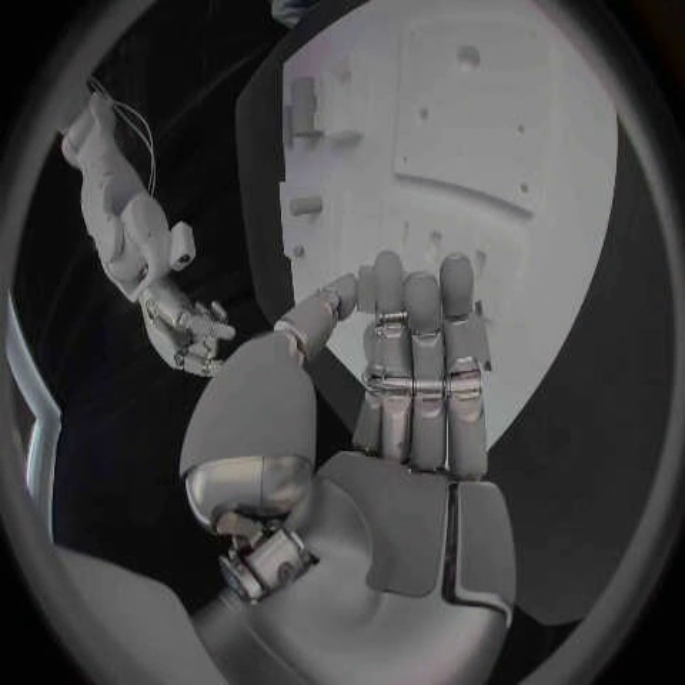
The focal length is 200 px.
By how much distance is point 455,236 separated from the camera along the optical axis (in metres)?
0.126

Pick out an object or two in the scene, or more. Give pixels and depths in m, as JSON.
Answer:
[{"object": "board", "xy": [471, 171], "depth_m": 0.097}]

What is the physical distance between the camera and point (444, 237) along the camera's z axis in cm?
13.2

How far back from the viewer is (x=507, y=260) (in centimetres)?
10.4

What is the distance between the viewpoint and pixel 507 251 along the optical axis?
10.2 centimetres

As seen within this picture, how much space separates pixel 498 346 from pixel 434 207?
0.105 meters

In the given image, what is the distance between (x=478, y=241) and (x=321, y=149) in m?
0.200

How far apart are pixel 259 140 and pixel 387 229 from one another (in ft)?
1.229

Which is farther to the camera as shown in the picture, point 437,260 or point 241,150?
point 241,150

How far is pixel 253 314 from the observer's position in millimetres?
1278

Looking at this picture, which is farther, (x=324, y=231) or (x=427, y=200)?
(x=324, y=231)

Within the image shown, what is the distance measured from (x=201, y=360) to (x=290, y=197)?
0.230 meters

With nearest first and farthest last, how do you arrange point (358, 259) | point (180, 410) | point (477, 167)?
1. point (477, 167)
2. point (358, 259)
3. point (180, 410)

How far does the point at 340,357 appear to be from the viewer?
1.096 feet

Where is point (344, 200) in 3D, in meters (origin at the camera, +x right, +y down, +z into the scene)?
(0.000, -0.130, 0.202)

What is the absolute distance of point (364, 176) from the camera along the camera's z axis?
17.0 cm

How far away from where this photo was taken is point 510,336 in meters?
0.121

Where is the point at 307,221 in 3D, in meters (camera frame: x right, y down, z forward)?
(-0.053, -0.135, 0.253)
